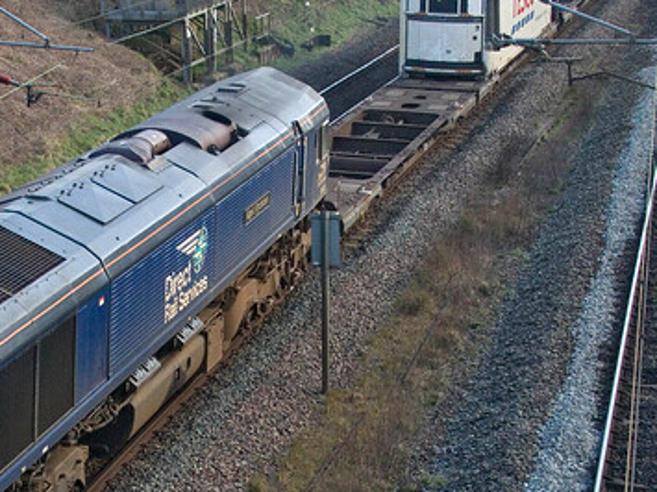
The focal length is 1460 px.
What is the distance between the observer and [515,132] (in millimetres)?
31981

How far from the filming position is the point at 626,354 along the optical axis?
19.5m

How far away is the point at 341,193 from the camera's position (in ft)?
83.5

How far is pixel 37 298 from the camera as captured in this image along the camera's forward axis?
13.1 m

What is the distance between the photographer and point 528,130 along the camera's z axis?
32.2m

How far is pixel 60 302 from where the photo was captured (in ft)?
43.9

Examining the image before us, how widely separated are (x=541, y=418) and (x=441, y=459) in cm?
140

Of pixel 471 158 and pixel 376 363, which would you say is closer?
pixel 376 363

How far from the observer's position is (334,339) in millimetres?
20182

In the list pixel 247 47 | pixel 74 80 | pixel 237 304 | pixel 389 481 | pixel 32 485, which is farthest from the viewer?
pixel 247 47

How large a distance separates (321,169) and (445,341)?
4.11 m

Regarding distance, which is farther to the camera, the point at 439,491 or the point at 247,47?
the point at 247,47

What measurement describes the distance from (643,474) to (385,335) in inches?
211

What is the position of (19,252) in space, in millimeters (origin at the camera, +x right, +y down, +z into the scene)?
(-2892, 58, 13539)

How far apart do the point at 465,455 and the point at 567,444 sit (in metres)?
1.13

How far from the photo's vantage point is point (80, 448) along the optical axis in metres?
14.5

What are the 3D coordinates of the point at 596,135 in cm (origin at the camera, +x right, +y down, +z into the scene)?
(569, -233, 3168)

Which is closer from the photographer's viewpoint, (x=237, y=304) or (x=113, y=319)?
(x=113, y=319)

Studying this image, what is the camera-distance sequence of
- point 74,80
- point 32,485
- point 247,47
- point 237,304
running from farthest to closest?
point 247,47, point 74,80, point 237,304, point 32,485

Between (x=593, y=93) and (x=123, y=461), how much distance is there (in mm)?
22794

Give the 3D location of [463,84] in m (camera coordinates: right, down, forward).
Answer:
(3.18, -3.82, 35.08)

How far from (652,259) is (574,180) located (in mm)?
5213

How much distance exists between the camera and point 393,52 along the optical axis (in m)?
42.5
